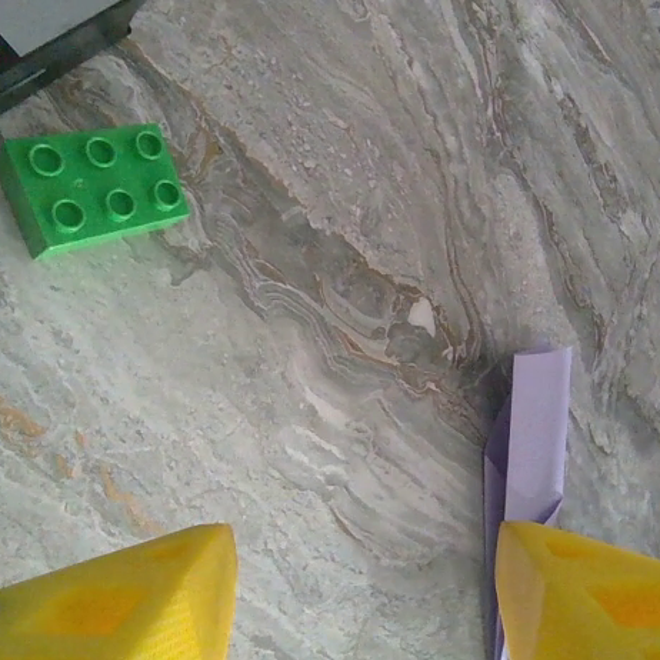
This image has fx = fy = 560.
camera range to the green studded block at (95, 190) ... 16.9 cm
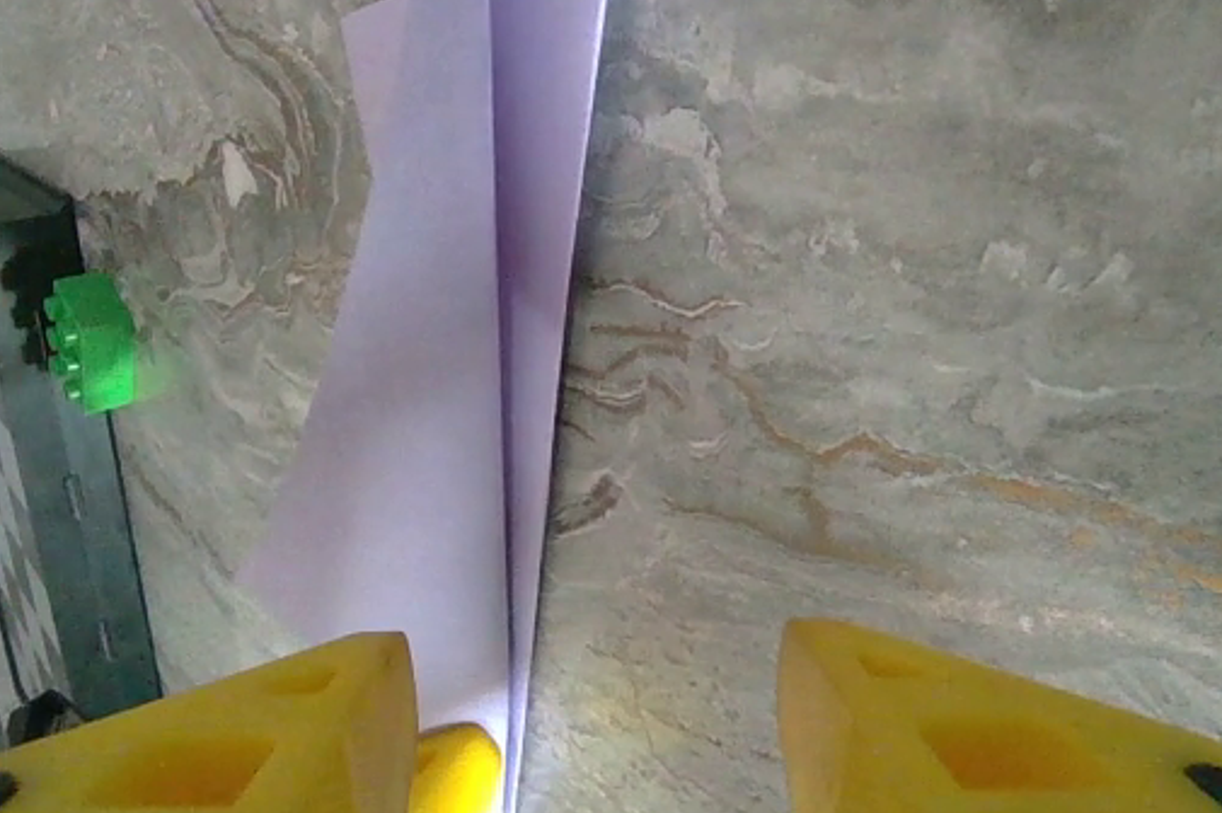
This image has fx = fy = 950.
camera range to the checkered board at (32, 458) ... 41.1 cm
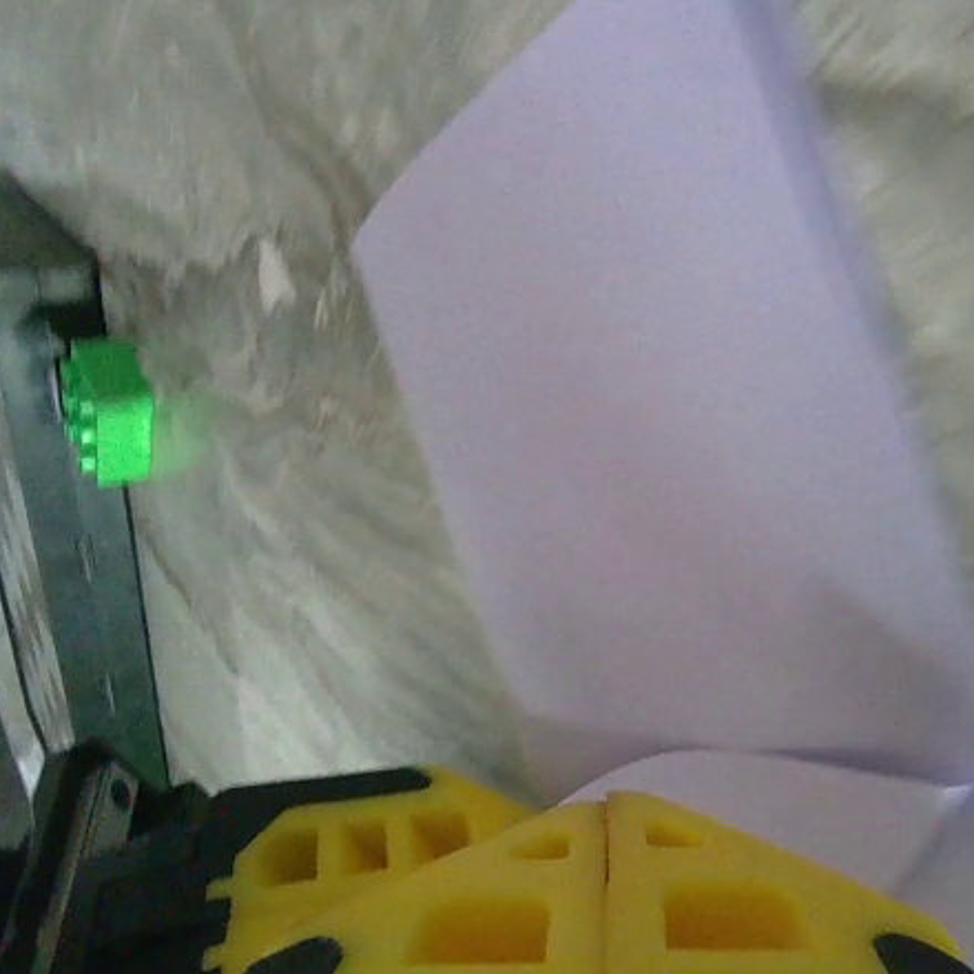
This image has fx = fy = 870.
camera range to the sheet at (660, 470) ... 12.4 cm
